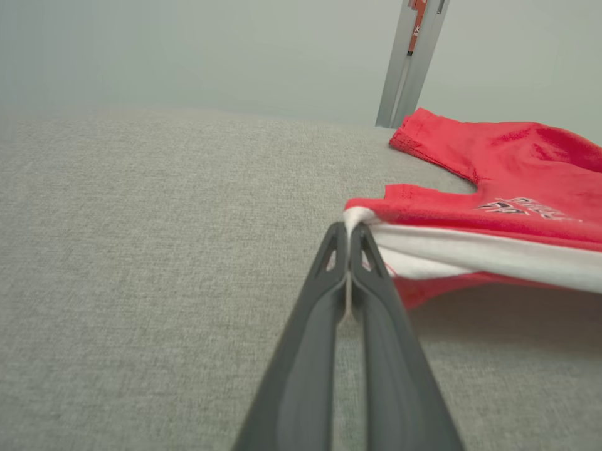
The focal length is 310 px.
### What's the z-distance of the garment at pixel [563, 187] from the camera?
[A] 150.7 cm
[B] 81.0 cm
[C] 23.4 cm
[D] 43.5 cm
[C]

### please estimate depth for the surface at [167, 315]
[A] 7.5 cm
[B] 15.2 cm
[B]

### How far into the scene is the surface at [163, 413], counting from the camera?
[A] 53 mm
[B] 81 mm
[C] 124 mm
[C]

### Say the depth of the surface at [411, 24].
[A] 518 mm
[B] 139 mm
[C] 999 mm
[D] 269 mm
[A]

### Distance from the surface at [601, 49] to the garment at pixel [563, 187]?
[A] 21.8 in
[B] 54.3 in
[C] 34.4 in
[A]

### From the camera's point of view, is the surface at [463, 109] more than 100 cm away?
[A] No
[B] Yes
[A]

